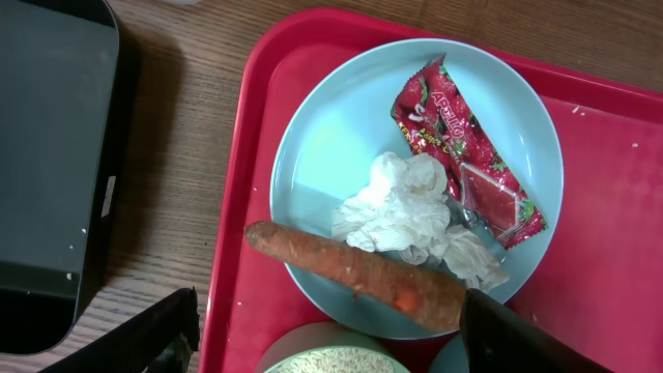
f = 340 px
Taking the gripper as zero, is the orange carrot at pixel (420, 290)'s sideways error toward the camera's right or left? Right.
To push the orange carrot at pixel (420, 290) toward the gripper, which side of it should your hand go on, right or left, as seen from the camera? Right.
